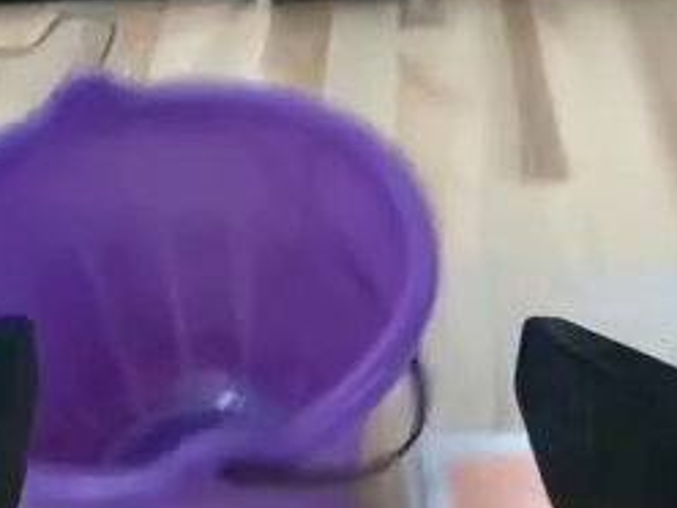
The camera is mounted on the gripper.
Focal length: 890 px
estimated 3D distance, pixel 443,58 to pixel 604,236 = 0.18 m
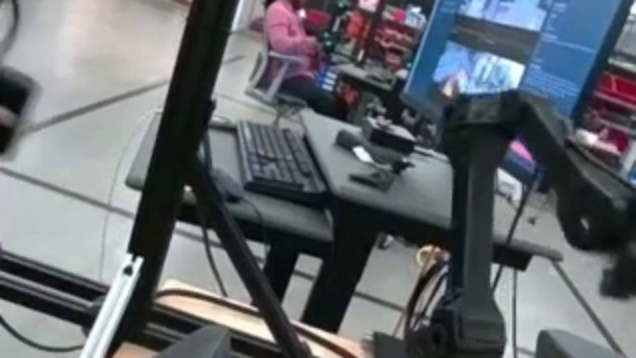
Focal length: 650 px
estimated 3D distance, pixel 557,121 to pixel 545,289 = 3.79 m
